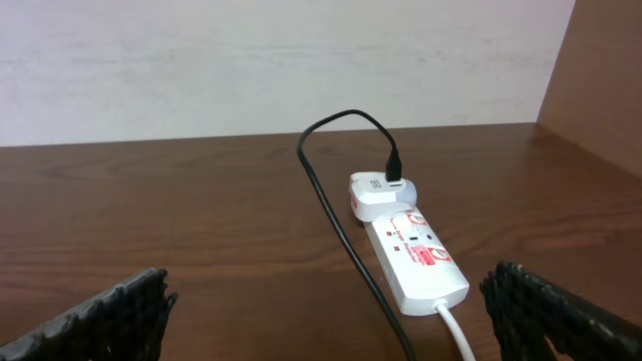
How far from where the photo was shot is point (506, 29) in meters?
0.578

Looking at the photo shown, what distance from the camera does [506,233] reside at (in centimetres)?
36.9

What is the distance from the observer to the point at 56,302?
287 mm

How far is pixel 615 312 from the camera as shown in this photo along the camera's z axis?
0.278 meters

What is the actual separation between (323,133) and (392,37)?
20.5cm

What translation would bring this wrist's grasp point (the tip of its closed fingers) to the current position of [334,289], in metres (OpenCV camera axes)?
(0.015, 0.067, 0.205)

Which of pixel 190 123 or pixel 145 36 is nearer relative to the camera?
pixel 145 36

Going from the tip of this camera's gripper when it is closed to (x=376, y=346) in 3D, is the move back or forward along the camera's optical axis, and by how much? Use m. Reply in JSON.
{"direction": "forward", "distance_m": 0.157}

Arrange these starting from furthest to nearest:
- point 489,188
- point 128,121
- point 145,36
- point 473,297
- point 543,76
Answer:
point 543,76 > point 128,121 > point 145,36 > point 489,188 > point 473,297

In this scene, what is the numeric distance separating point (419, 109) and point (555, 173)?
0.253 m

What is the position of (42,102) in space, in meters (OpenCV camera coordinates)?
(-0.452, -0.125, 0.529)

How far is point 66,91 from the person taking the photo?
52.6cm

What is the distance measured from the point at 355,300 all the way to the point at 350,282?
21 mm

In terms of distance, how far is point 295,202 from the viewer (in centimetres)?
42.0

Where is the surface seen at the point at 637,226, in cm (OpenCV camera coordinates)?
(37.5, 5.6, 38.0)

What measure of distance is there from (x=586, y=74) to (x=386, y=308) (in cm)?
56.5

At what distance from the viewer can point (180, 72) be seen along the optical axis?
0.538 meters

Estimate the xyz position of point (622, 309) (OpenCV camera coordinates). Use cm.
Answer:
(26.5, 11.3, 28.1)

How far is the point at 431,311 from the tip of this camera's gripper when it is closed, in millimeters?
219

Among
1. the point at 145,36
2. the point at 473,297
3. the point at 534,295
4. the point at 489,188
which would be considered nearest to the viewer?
the point at 534,295

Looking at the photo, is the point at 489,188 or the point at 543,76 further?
the point at 543,76

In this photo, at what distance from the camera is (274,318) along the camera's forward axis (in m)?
0.273

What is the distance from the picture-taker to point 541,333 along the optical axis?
0.070 meters

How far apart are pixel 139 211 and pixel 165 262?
4.32 inches

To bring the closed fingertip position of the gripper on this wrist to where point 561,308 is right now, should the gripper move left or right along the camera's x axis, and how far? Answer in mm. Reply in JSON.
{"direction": "right", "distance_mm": 50}

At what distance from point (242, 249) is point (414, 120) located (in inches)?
17.67
